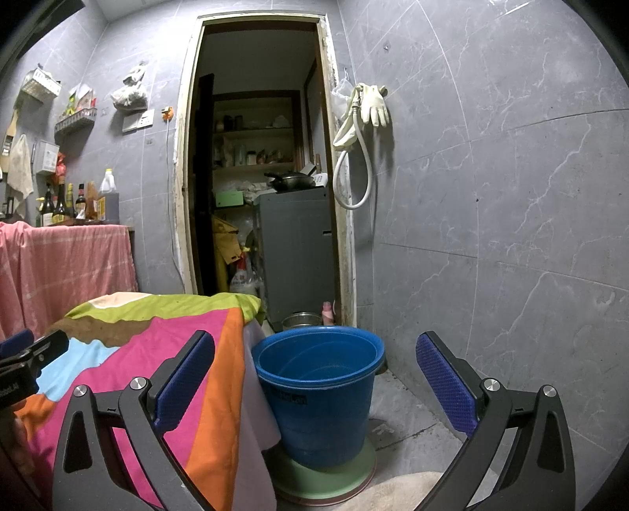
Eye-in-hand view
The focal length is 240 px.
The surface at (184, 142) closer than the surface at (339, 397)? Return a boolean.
False
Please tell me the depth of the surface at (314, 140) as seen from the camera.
189.7 centimetres.
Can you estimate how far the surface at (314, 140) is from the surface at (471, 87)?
168.5 centimetres.
